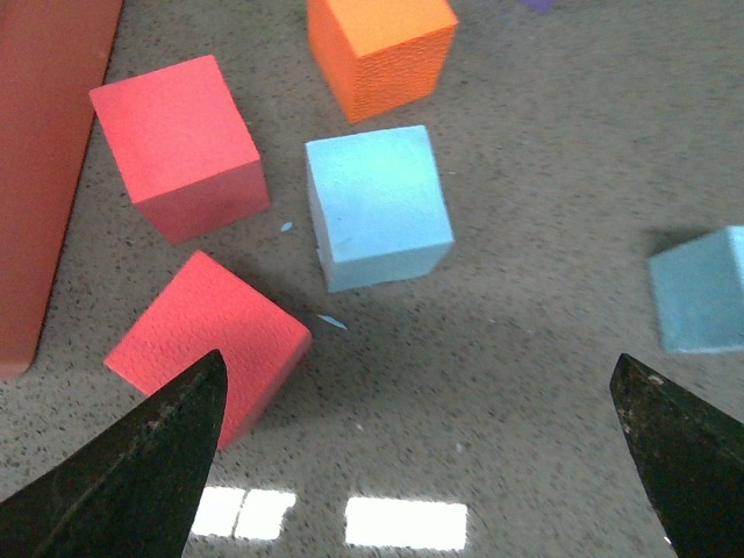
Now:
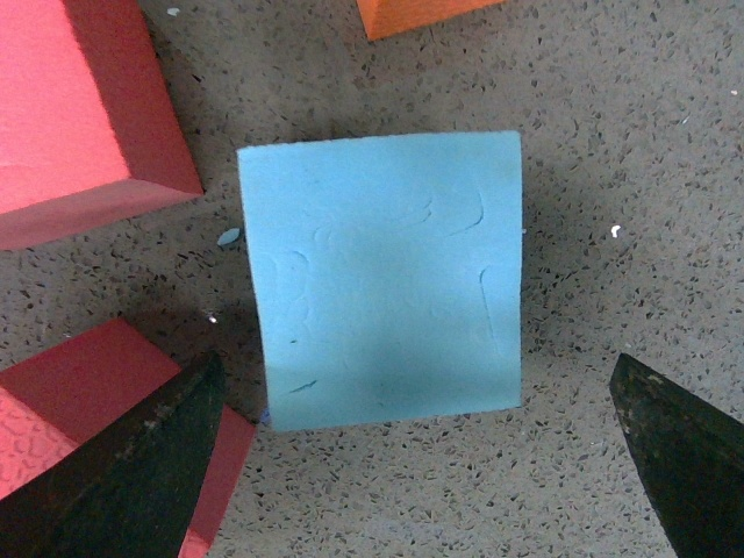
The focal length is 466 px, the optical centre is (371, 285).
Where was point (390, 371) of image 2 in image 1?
[386, 228]
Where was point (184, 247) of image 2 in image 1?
[261, 236]
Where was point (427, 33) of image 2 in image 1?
[378, 118]
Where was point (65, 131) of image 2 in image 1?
[232, 143]
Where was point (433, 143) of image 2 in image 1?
[387, 133]
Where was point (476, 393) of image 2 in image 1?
[430, 235]
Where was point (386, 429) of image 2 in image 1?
[395, 333]
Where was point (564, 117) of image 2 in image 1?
[459, 149]
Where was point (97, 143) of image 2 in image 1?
[245, 146]
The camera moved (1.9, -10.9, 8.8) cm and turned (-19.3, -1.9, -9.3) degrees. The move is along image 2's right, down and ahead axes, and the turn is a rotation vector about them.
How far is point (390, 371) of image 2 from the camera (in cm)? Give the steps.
Match in image 1: (386, 228)
Lens distortion: small
Without the rotation = (386, 228) rotated by (19.3, 1.9, 9.3) degrees = (428, 60)
Shift in y = 60 − 371 = -311 px
Pixels from centre = 60 − 285 = -225 px
Depth = (focal length × move down − pixels from centre × move ahead) / shift = (466 × (-10.9) − (-225) × 8.8) / (-311) = (-5079.4 − (-1980)) / (-311) = -3099.4 / (-311) = 10.0 cm
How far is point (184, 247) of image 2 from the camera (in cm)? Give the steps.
Match in image 1: (261, 236)
Lens distortion: small
Without the rotation = (261, 236) rotated by (19.3, 1.9, 9.3) degrees = (290, 48)
Shift in y = 48 − 247 = -199 px
Pixels from centre = 48 − 285 = -237 px
Depth = (focal length × move down − pixels from centre × move ahead) / shift = (466 × (-10.9) − (-237) × 8.8) / (-199) = (-5079.4 − (-2085.6)) / (-199) = -2993.8 / (-199) = 15.0 cm
